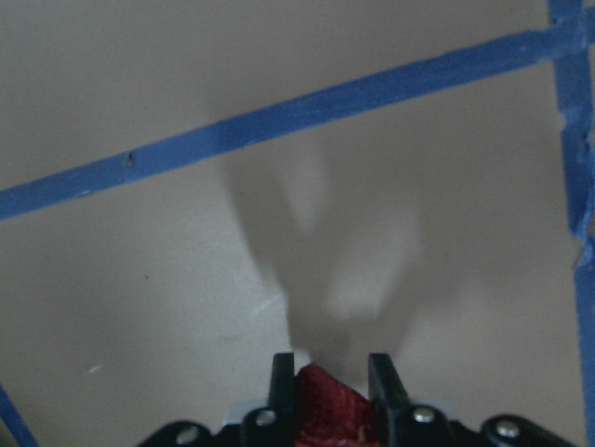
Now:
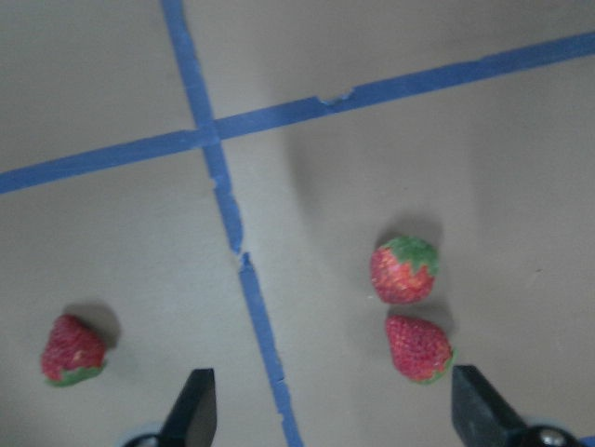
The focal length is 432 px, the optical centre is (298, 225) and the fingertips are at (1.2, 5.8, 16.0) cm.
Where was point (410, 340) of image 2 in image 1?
out of view
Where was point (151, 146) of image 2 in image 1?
[468, 62]
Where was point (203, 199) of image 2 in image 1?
[538, 150]
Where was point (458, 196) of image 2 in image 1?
out of view
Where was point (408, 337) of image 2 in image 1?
out of view
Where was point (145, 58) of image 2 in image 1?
out of view
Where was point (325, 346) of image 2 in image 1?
out of view
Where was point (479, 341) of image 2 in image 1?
out of view
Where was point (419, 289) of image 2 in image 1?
out of view
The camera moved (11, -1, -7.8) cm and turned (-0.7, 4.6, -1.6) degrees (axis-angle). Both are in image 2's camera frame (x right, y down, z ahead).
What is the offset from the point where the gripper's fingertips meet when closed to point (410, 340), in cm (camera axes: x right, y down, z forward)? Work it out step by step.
Same point in image 1: out of view, so can't triangulate
Depth ≈ 22.2 cm
Right of the camera = (x − centre x) × depth / focal length = (410 − 298) × 22.2 / 432 = 5.8 cm
Down from the camera = (y − centre y) × depth / focal length = (340 − 225) × 22.2 / 432 = 5.9 cm
From the fingertips = (right, down, depth) − fingertips = (5.8, 5.9, 22.2) − (1.2, 5.8, 16.0) = (4.6, 0.1, 6.2) cm
Between the fingers? no
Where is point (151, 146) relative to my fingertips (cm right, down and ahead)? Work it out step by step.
Same point in image 1: (468, 62)
Lens distortion: small
With the camera's turn undone = (468, 62) rotated by (0.7, -4.6, 1.6) degrees = (434, 65)
Parallax in x = 434 − 151 = 283 px
Pixels from centre = 434 − 298 = 136 px
Depth = (focal length × move right − pixels from centre × move ahead) / parallax = (432 × 11 − 136 × (-7.8)) / 283 = (4752 − (-1060.8)) / 283 = 5812.8 / 283 = 20.5 cm
Right of the camera = (x − centre x) × depth / focal length = (151 − 298) × 20.5 / 432 = -7.0 cm
Down from the camera = (y − centre y) × depth / focal length = (146 − 225) × 20.5 / 432 = -3.7 cm
From the fingertips = (right, down, depth) − fingertips = (-7.0, -3.7, 20.5) − (1.2, 5.8, 16.0) = (-8.2, -9.5, 4.5) cm
Between the fingers? no
